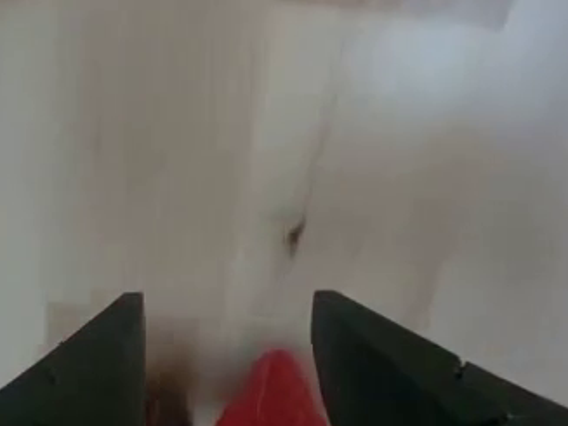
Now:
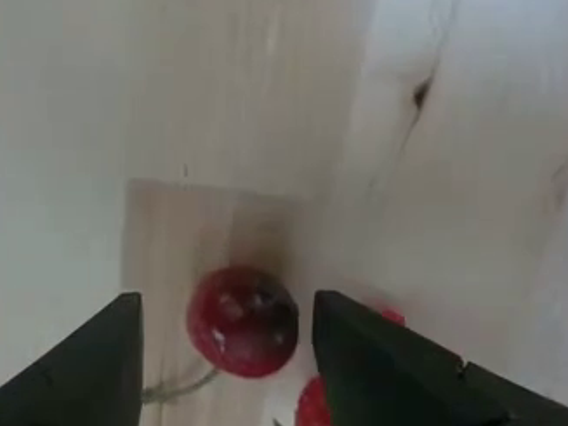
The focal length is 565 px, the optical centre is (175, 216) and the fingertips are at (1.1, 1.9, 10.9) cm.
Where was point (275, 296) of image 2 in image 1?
[174, 413]
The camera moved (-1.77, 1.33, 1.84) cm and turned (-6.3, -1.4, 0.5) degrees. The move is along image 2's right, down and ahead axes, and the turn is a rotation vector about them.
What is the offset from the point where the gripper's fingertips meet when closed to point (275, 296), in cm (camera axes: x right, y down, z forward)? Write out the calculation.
Same point in image 1: (174, 413)
Lens distortion: small
Corrected for the turn = (174, 413) rotated by (6.3, 1.4, -0.5) degrees = (189, 346)
Disparity in x = 189 − 275 = -86 px
Pixels from centre = 189 − 175 = 14 px
Depth = (focal length × move right − pixels from centre × move ahead) ÷ disparity = (565 × (-1.77) − 14 × 1.84) ÷ (-86) = (-1000.05 − 25.76) ÷ (-86) = -1025.81 ÷ (-86) = 11.9 cm
Right of the camera = (x − centre x) × depth ÷ focal length = (275 − 175) × 11.9 ÷ 565 = 2.1 cm
Down from the camera = (y − centre y) × depth ÷ focal length = (296 − 216) × 11.9 ÷ 565 = 1.7 cm
From the fingertips = (right, down, depth) − fingertips = (2.1, 1.7, 11.9) − (1.1, 1.9, 10.9) = (1.0, -0.2, 1.0) cm
Would closing now pinch that exact spot? maybe
